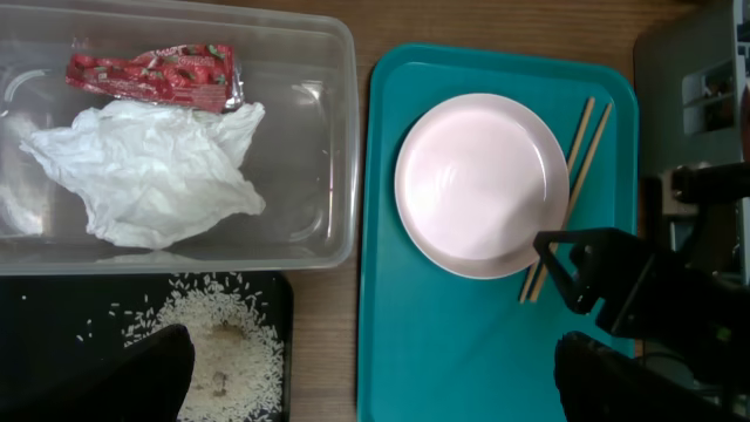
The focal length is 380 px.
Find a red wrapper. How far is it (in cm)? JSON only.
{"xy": [183, 75], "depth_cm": 32.0}
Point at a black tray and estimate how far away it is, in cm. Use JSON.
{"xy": [45, 355], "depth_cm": 33.3}
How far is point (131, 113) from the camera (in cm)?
31.7
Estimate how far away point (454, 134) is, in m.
0.401
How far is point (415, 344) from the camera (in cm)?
38.8
